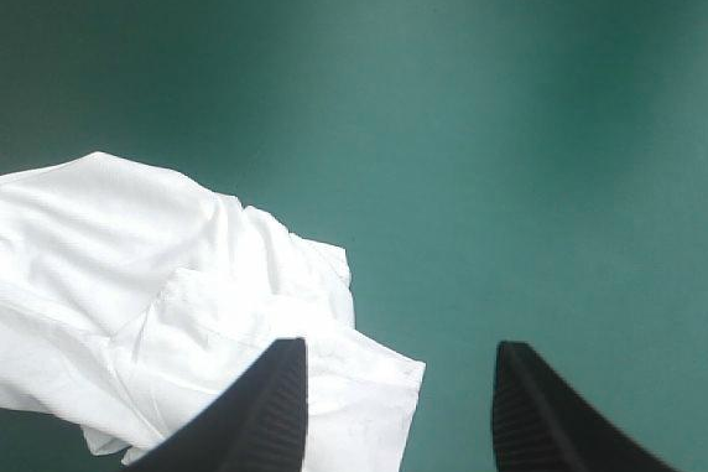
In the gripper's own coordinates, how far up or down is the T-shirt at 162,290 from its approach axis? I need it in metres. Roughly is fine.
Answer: Down: 0.12 metres.
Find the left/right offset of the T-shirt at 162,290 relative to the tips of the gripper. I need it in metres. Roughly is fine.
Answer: Left: 0.16 metres.
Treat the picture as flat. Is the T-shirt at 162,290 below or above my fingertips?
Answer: Above.
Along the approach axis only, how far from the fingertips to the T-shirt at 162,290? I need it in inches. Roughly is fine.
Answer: 11 inches.
